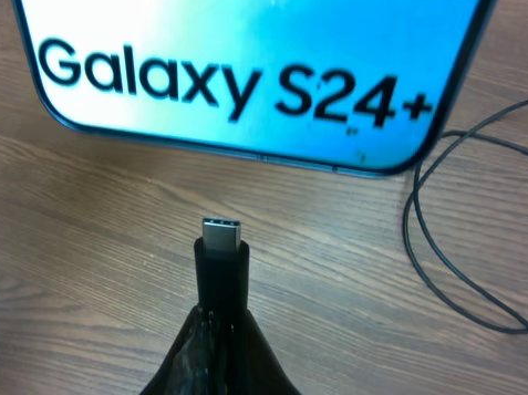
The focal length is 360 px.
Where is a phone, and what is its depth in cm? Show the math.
Pixel: (303, 81)
Edges: (35, 86), (459, 86)
Apparent span = 459 − 35 = 424 px
Physical span ≈ 7.3 cm
Depth = focal length × physical span ÷ apparent span = 360 × 7.3 ÷ 424 = 6.2 cm
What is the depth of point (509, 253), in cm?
35.9
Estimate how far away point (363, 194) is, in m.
0.392
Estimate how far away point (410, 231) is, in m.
0.376
